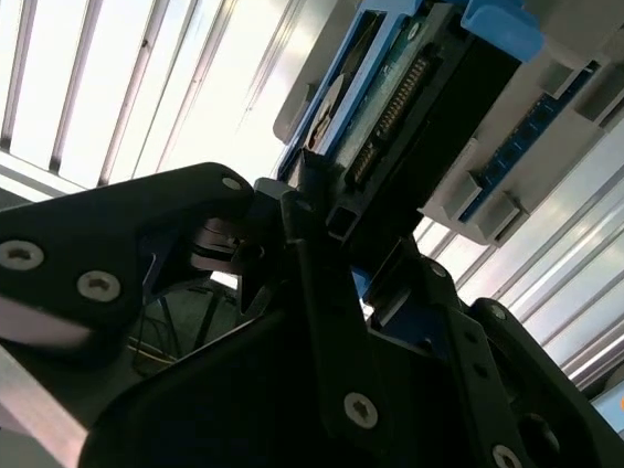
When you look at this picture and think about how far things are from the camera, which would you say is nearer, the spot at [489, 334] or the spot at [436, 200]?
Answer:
The spot at [489, 334].
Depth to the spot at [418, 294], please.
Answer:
11.5 centimetres.
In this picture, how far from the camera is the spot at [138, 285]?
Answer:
7.3 centimetres.
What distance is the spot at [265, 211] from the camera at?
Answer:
11.5 centimetres.
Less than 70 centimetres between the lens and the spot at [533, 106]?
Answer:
Yes.
